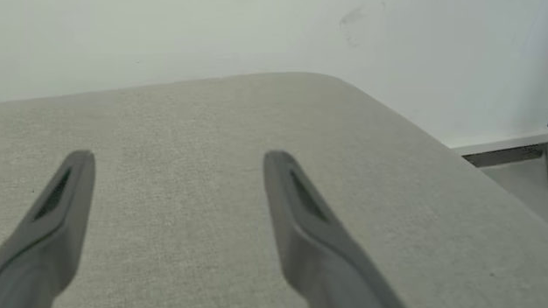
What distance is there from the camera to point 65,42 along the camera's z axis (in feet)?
1.983

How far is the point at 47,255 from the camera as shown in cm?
7.6

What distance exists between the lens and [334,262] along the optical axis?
0.080m

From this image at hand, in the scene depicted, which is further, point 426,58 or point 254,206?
point 426,58

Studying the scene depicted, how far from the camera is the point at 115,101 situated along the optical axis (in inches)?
18.21

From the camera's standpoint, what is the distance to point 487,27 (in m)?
0.868

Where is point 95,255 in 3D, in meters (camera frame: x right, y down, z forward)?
(-0.115, 0.067, 0.265)

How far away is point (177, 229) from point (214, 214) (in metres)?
0.031

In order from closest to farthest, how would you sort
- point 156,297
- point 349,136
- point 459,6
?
point 156,297 → point 349,136 → point 459,6

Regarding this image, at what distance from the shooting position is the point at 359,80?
83.0cm

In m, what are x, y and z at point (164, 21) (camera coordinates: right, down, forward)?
(-0.168, -0.208, 0.646)

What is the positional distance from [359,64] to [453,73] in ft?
0.662

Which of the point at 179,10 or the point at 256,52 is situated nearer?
the point at 179,10

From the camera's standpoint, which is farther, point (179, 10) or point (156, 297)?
point (179, 10)

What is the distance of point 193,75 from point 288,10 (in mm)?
186

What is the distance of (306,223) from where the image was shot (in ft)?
0.288

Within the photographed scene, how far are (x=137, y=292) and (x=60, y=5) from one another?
0.503 metres

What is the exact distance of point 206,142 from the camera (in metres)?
0.396

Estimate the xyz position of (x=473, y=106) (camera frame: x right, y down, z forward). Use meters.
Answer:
(0.386, -0.097, 0.957)

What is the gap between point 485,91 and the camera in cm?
94.6

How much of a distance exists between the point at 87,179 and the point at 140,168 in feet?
0.856

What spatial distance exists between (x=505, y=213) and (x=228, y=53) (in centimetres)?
46.8

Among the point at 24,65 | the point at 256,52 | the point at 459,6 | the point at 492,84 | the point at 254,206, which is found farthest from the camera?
the point at 492,84
